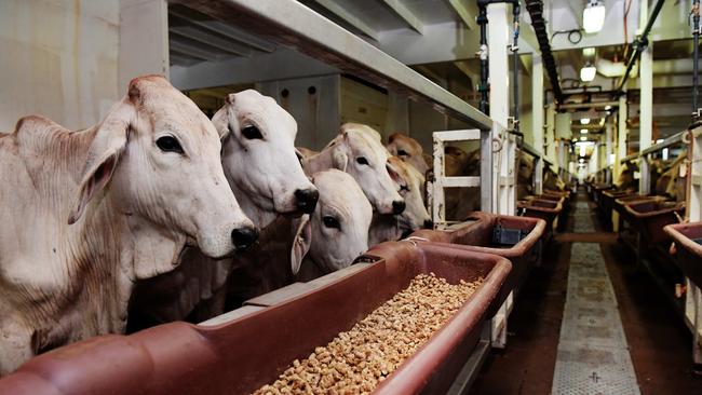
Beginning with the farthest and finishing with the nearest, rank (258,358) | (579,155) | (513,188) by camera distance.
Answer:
(579,155) > (513,188) > (258,358)

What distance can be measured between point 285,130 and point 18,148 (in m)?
0.90

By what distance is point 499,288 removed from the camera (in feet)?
4.98

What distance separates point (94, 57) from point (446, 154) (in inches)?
156

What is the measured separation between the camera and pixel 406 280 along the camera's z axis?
184 cm

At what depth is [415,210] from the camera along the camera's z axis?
131 inches

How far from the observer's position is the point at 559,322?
3.89m

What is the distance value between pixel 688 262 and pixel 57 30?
2504 mm

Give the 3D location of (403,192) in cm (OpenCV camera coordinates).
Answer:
(36, -3, 335)

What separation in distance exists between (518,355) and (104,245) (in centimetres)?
283

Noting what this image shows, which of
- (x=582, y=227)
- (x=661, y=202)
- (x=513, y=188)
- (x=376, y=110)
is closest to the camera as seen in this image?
(x=513, y=188)

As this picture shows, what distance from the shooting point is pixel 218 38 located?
221 inches

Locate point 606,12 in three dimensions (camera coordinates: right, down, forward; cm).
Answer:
(380, -275, 726)

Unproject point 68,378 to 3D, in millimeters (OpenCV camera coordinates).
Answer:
(-384, 246, 665)

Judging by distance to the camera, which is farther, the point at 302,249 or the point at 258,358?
the point at 302,249

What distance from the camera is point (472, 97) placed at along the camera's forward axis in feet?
29.2

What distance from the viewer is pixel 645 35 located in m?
6.66

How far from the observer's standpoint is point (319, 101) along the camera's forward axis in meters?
6.30

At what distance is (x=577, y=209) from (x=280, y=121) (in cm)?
1350

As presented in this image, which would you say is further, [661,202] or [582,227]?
[582,227]

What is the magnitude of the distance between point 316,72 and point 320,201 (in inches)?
165

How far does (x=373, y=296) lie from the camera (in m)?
1.57

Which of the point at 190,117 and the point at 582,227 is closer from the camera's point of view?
the point at 190,117
